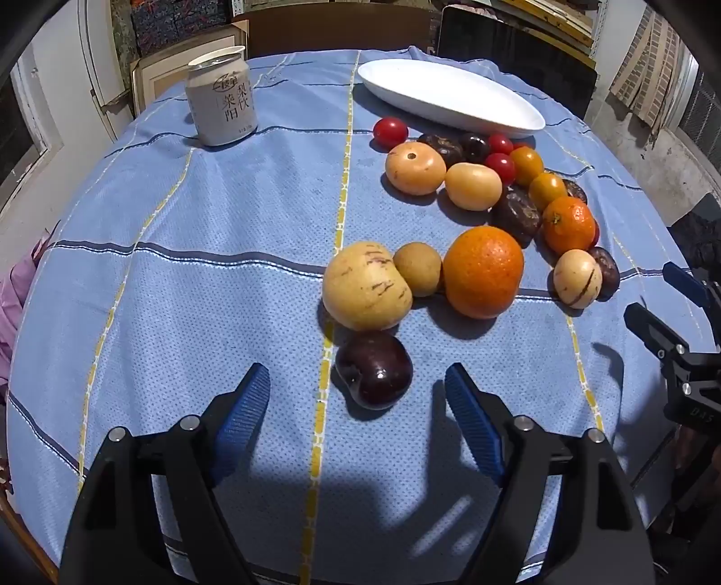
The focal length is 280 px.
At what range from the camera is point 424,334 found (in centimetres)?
13.8

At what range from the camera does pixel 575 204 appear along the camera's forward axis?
146 mm

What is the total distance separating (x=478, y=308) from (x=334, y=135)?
20.6 cm

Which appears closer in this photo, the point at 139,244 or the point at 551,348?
the point at 551,348

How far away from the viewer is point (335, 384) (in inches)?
4.88

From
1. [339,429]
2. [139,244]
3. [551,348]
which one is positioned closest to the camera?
[339,429]

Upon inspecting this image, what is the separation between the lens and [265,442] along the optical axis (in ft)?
0.355

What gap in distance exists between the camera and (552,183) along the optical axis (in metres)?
0.170

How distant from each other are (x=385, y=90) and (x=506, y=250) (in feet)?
0.744

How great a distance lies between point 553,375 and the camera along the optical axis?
0.415ft

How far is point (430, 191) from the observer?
17.9 cm

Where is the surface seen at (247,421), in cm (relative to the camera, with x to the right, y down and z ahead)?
(-4.0, 4.6, 8.9)

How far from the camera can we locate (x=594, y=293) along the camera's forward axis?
0.430 ft

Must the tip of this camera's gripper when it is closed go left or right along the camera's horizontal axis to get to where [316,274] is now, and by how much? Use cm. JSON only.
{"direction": "left", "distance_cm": 2.2}

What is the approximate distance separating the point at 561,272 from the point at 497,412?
0.122 m

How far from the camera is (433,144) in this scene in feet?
0.633

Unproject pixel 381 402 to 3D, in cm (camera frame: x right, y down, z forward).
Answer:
(1.0, 4.1, 10.2)

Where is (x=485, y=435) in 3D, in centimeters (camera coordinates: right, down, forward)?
(4.0, 4.3, 7.2)

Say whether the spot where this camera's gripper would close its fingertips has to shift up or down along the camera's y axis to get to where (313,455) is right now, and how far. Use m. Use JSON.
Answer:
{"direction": "down", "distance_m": 0.035}

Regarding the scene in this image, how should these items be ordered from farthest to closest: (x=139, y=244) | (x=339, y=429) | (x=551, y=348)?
1. (x=139, y=244)
2. (x=551, y=348)
3. (x=339, y=429)

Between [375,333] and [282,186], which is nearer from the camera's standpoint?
[375,333]

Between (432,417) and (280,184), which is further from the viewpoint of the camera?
(280,184)

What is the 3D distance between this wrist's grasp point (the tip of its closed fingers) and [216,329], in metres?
0.076

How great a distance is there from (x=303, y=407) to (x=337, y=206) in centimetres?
12.8

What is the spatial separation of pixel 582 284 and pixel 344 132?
23.7 cm

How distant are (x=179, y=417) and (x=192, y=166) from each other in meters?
0.214

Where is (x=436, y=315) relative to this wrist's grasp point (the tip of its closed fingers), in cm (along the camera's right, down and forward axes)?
(4.3, -2.5, 1.3)
